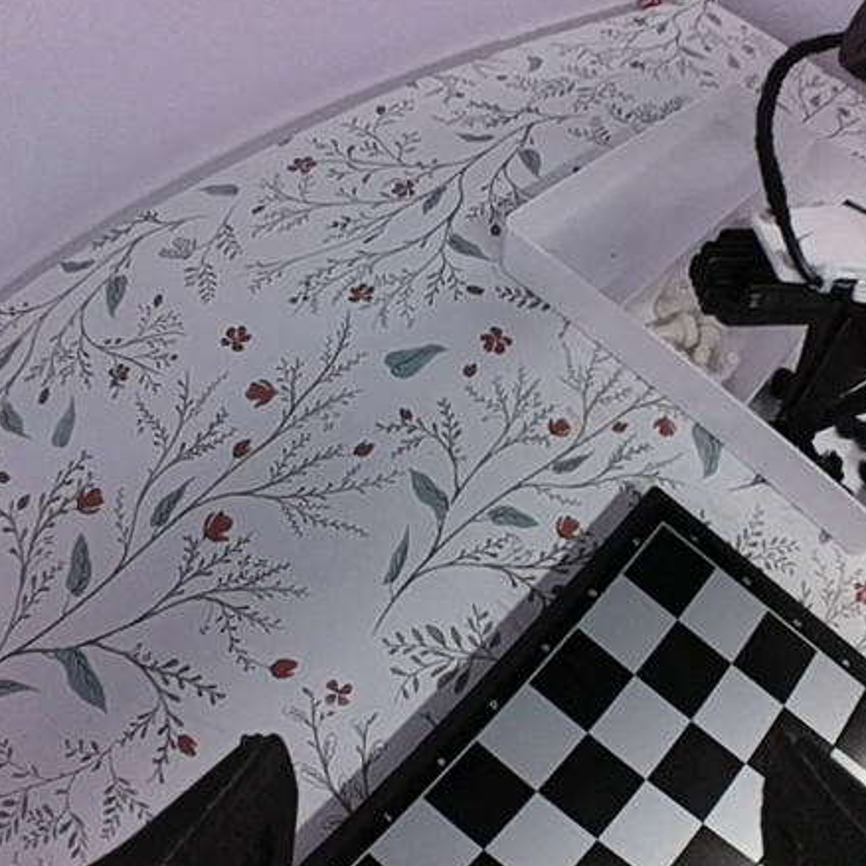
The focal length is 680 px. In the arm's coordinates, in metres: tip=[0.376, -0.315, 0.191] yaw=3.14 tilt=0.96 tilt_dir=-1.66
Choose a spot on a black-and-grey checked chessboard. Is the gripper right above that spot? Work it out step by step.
Black-and-grey checked chessboard: at (592, 781)
Going straight down, the gripper lands at: (475, 776)
Error right in the picture ~ 0.046 m
Error up in the picture ~ -0.002 m
Picture right, in the arm's axes = (cos(yaw), sin(yaw)) = (cos(3.14), sin(3.14)) = (-1.000, 0.002)
Picture up, in the arm's axes = (-sin(yaw), cos(yaw)) = (-0.002, -1.000)
Move = error right * picture right + error up * picture up = 0.046 * (-1.000, 0.002) + (-0.002) * (-0.002, -1.000) = (-0.046, 0.002) m
New position = tip + move = (0.376, -0.315) + (-0.046, 0.002) = (0.330, -0.313) m
Distance to move = sqrt((-0.046)**2 + 0.002**2) = 0.046 m
Lined up (within 0.02 m)? 0.046 >= 0.02, so no
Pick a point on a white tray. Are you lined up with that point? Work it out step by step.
White tray: at (604, 236)
Going straight down, the gripper lands at: (475, 776)
Error right in the picture ~ 0.070 m
Error up in the picture ~ 0.302 m
Picture right, in the arm's axes = (cos(yaw), sin(yaw)) = (cos(3.14), sin(3.14)) = (-1.000, 0.002)
Picture up, in the arm's axes = (-sin(yaw), cos(yaw)) = (-0.002, -1.000)
Move = error right * picture right + error up * picture up = 0.070 * (-1.000, 0.002) + 0.302 * (-0.002, -1.000) = (-0.071, -0.302) m
New position = tip + move = (0.376, -0.315) + (-0.071, -0.302) = (0.305, -0.617) m
Distance to move = sqrt((-0.071)**2 + (-0.302)**2) = 0.310 m
Lined up (within 0.02 m)? 0.310 >= 0.02, so no
